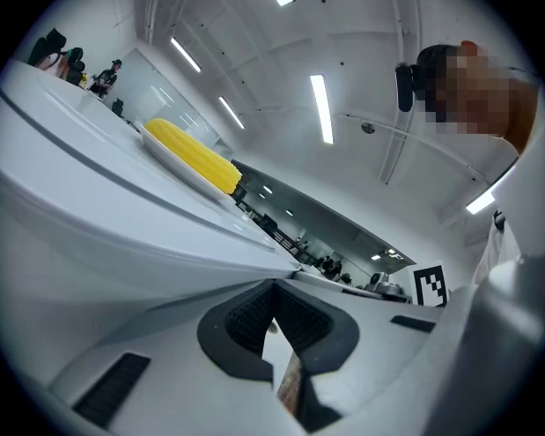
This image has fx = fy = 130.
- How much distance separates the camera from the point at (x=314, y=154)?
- 349 centimetres
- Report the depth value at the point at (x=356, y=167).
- 288 centimetres
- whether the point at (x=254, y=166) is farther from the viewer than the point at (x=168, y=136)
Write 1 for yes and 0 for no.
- 1
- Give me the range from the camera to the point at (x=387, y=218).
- 237 centimetres
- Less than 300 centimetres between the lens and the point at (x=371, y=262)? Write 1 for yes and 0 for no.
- 0
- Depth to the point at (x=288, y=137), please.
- 393 centimetres
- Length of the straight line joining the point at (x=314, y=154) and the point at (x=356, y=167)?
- 121 centimetres
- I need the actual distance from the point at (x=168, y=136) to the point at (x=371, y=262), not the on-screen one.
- 572 centimetres
